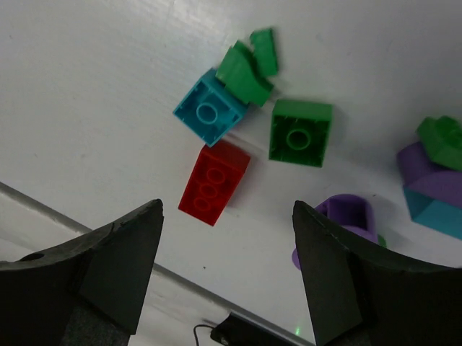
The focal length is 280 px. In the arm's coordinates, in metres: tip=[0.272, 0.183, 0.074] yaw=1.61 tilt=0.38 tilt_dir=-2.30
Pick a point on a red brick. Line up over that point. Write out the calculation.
Red brick: pixel (215, 183)
Going straight down, the gripper lands at: (254, 149)
Gap right in the picture ≈ -0.022 m
Gap up in the picture ≈ -0.018 m
Picture right, in the arm's axes = (cos(yaw), sin(yaw)) = (cos(1.61), sin(1.61)) = (-0.039, 0.999)
Picture up, in the arm's axes = (-sin(yaw), cos(yaw)) = (-0.999, -0.039)
Move = gap right × picture right + gap up × picture up = -0.022 × (-0.039, 0.999) + (-0.018) × (-0.999, -0.039) = (0.019, -0.021) m
New position = tip + move = (0.272, 0.183) + (0.019, -0.021) = (0.291, 0.162) m
Length of the move = √(0.019² + (-0.021)²) = 0.028 m
Lined up before the move (within 0.02 m)? 0.028 ≥ 0.02, so no
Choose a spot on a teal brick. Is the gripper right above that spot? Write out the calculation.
Teal brick: pixel (209, 115)
Going straight down, the gripper lands at: (254, 149)
Gap right in the picture ≈ -0.024 m
Gap up in the picture ≈ 0.031 m
Picture right, in the arm's axes = (cos(yaw), sin(yaw)) = (cos(1.61), sin(1.61)) = (-0.039, 0.999)
Picture up, in the arm's axes = (-sin(yaw), cos(yaw)) = (-0.999, -0.039)
Move = gap right × picture right + gap up × picture up = -0.024 × (-0.039, 0.999) + 0.031 × (-0.999, -0.039) = (-0.030, -0.025) m
New position = tip + move = (0.272, 0.183) + (-0.030, -0.025) = (0.242, 0.158) m
Length of the move = √((-0.030)² + (-0.025)²) = 0.039 m
Lined up (within 0.02 m)? 0.039 ≥ 0.02, so no
